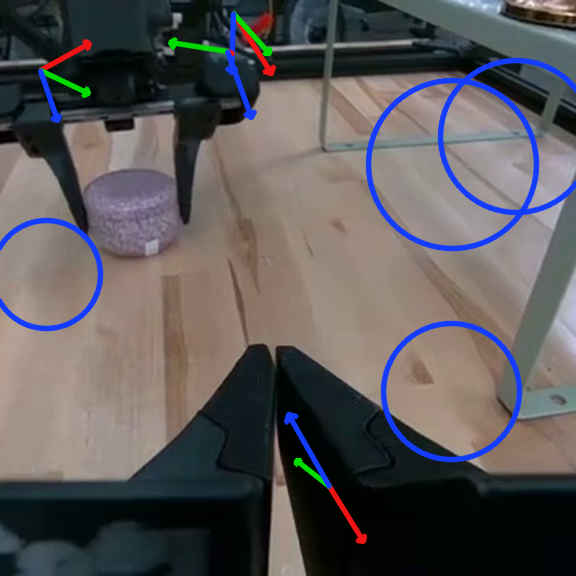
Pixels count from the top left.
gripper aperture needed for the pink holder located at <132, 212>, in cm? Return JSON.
{"answer_cm": 5.8}
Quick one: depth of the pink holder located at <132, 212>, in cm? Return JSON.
{"answer_cm": 32.5}
